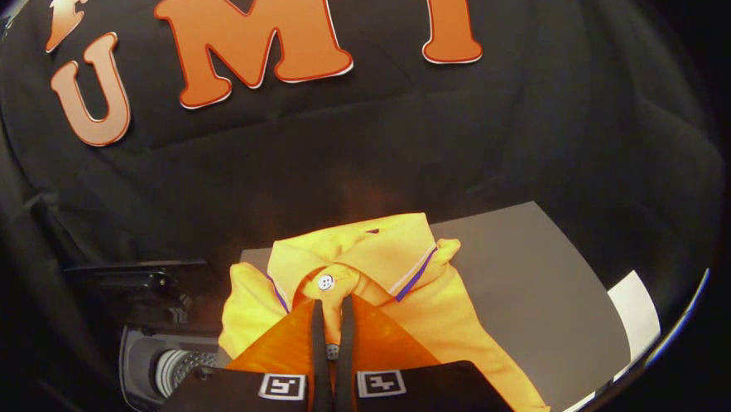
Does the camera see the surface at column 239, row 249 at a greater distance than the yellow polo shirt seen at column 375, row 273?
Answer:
yes
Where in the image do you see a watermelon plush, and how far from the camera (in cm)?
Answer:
no watermelon plush in view
